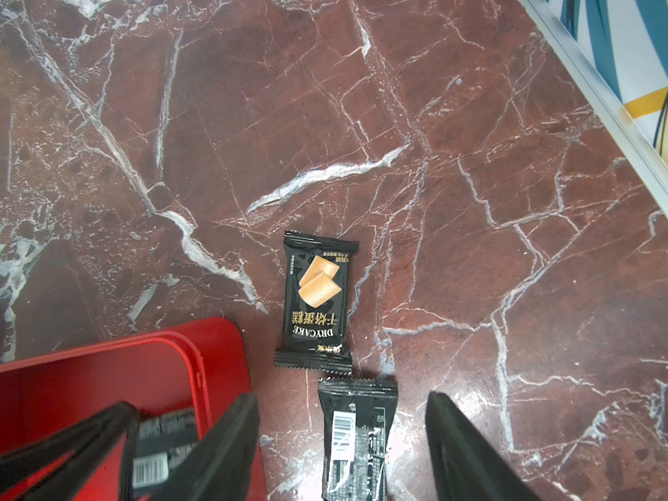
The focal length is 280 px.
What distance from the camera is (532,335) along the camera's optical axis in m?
0.190

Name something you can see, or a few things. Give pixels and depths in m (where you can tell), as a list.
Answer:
- metal rail (641, 143)
- box (55, 381): 0.227 m
- black DRYCAKE packet (315, 300): 0.195 m

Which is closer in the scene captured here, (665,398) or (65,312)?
(665,398)

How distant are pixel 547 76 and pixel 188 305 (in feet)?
1.025

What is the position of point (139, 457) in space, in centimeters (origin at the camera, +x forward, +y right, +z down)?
(19.1, -12.8, 12.8)

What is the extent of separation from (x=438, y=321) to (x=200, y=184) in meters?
0.207

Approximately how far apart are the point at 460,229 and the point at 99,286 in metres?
0.284

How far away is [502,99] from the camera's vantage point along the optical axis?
0.666 ft

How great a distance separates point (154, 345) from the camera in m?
0.219

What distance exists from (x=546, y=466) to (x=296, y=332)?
0.185m

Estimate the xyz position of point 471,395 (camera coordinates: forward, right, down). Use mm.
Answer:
(193, 95, 93)

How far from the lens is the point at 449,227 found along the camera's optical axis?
20.2 centimetres

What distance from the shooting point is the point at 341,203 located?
0.699 feet

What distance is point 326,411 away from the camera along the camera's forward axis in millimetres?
191

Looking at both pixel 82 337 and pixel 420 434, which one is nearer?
pixel 420 434

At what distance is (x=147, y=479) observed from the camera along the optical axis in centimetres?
18.8

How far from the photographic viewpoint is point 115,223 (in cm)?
23.4
